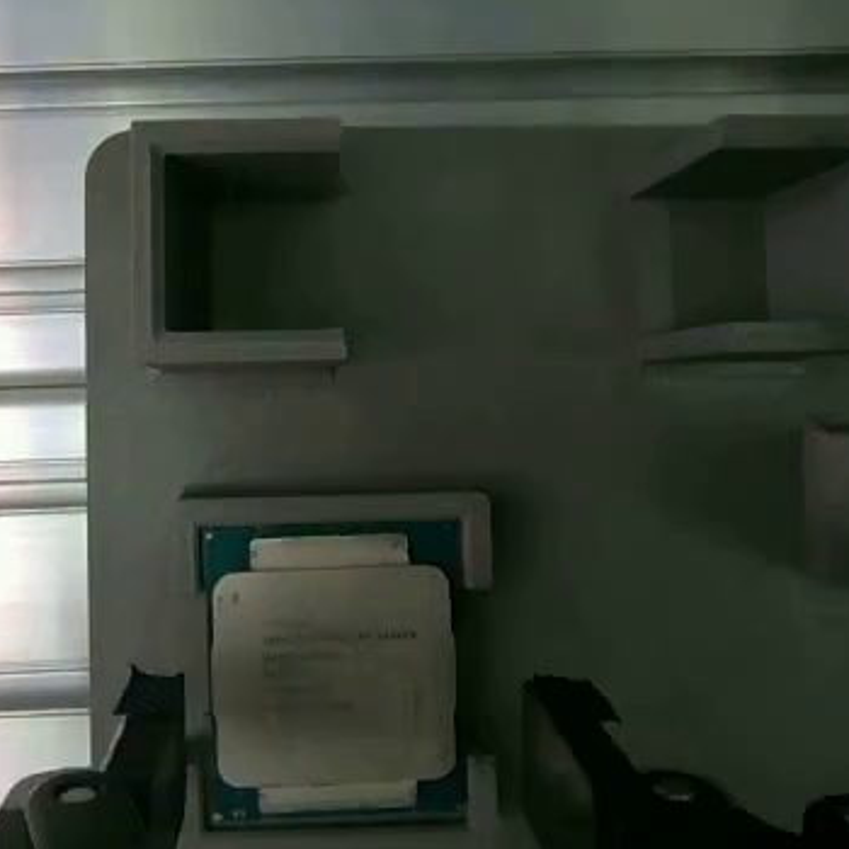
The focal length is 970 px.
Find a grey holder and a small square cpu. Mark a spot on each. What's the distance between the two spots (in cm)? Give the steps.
Grey holder: pixel (782, 241), depth ≈ 18.3 cm
Small square cpu: pixel (331, 593), depth ≈ 17.1 cm
Offset in the image plane ≈ 10.8 cm
Depth offset = 18.3 − 17.1 = 1.2 cm
Total distance = √(offset in the image plane² + depth offset²) = √(10.8² + 1.2²) = 10.9 cm
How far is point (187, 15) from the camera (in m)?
0.20
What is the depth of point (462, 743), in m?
0.18
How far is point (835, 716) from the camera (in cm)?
18.7
